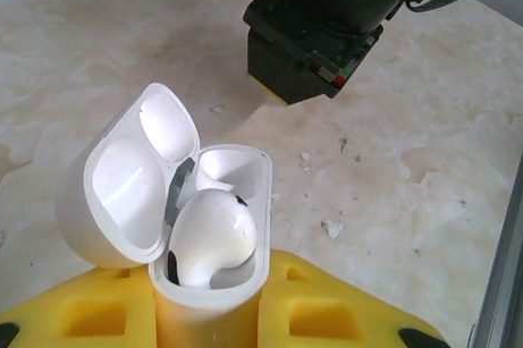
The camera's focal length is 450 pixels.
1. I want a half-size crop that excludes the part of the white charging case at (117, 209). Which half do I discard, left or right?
left
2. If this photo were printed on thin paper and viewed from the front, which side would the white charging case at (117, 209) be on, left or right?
left
